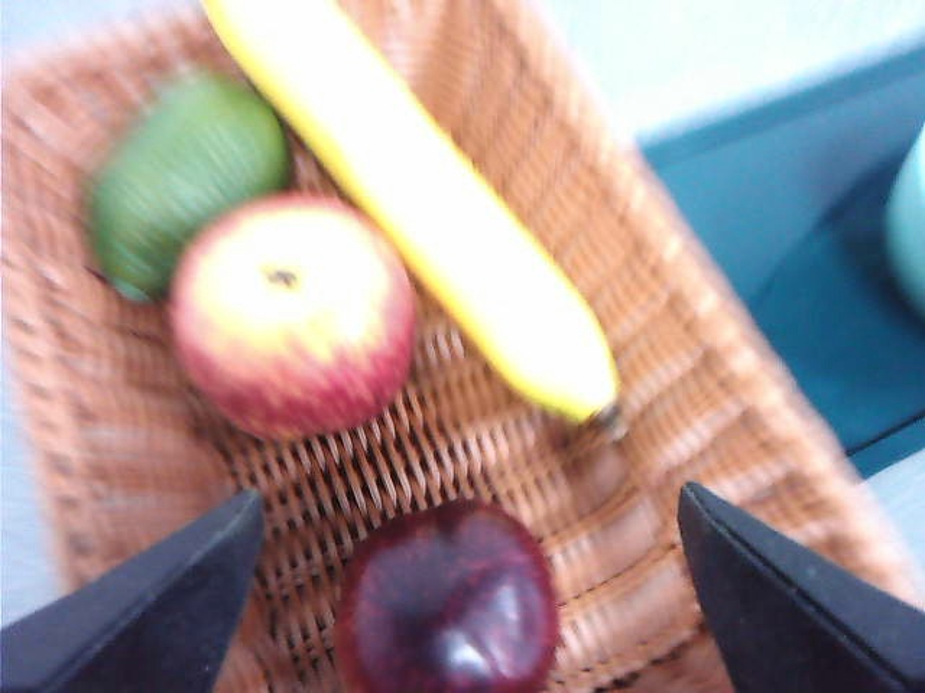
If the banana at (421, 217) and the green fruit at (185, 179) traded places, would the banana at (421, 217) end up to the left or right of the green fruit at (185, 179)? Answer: left
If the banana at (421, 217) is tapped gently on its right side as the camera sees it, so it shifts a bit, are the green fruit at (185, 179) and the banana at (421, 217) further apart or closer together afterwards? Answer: closer together
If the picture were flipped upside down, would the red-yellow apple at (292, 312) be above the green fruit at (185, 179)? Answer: yes
